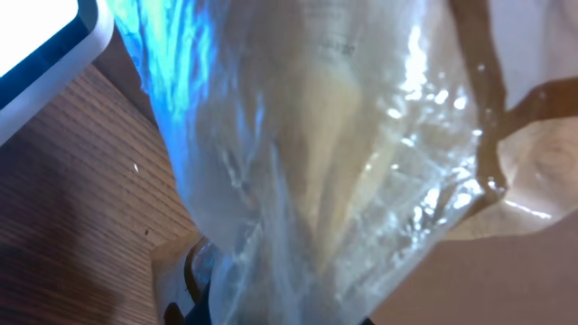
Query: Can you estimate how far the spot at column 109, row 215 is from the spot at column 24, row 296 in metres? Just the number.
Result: 0.057
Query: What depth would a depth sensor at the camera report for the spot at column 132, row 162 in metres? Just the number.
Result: 0.210
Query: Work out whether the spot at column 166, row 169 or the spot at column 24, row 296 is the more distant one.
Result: spot at column 166, row 169
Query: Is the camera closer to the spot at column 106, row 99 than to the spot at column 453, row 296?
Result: Yes.
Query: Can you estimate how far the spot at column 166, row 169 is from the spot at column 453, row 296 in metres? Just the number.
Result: 0.364
